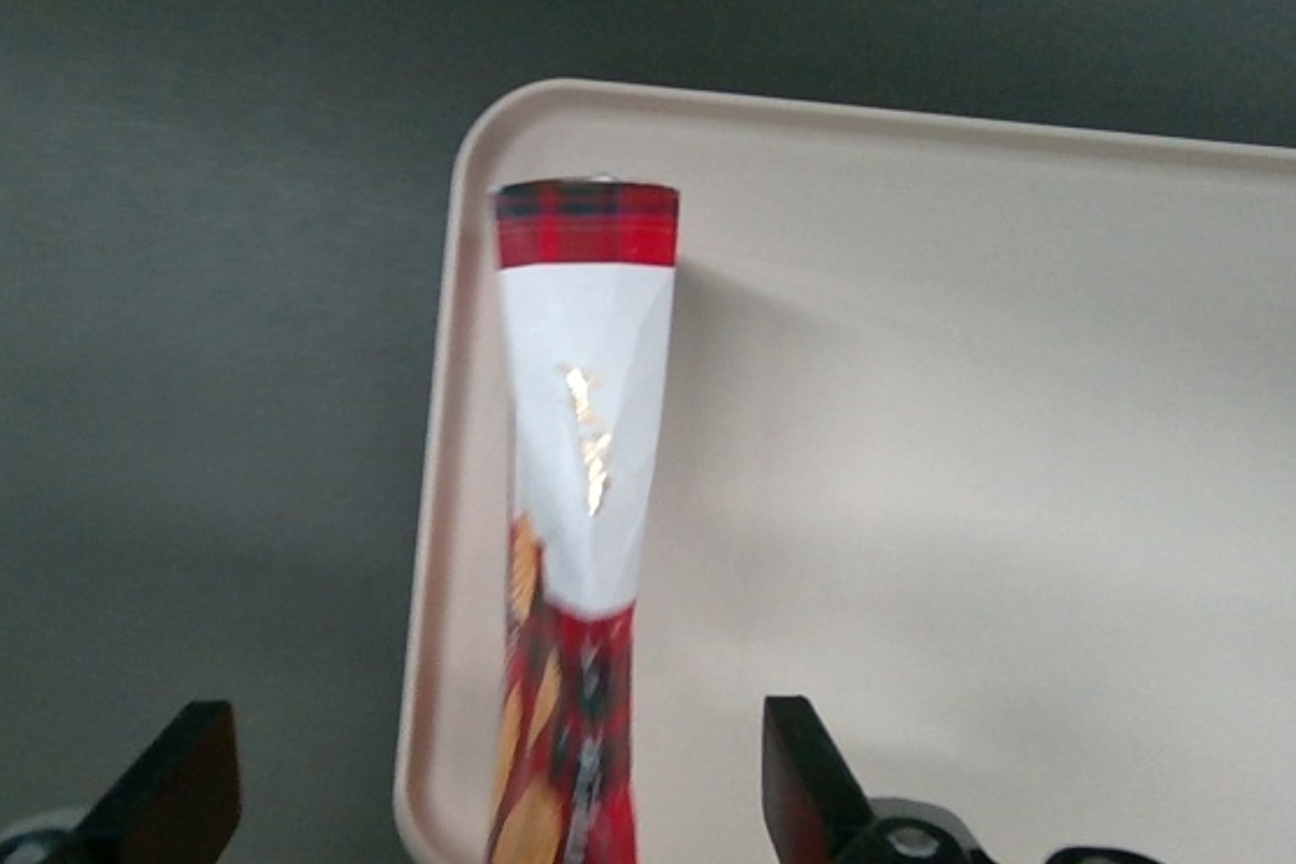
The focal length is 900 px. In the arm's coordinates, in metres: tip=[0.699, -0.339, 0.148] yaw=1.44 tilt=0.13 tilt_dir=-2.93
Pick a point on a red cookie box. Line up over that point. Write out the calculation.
Red cookie box: at (581, 549)
Where the gripper would land: (511, 649)
Gap right in the image ≈ 0.016 m
Gap up in the image ≈ 0.024 m
Image right, in the arm's axes = (cos(yaw), sin(yaw)) = (cos(1.44), sin(1.44)) = (0.130, 0.991)
Image up, in the arm's axes = (-sin(yaw), cos(yaw)) = (-0.991, 0.130)
Move = gap right × image right + gap up × image up = 0.016 × (0.130, 0.991) + 0.024 × (-0.991, 0.130) = (-0.022, 0.019) m
Goal = tip + move = (0.699, -0.339) + (-0.022, 0.019) = (0.677, -0.320) m
Length of the move = √((-0.022)² + 0.019²) = 0.029 m
Lined up already (within 0.02 m)? 0.029 ≥ 0.02, so no
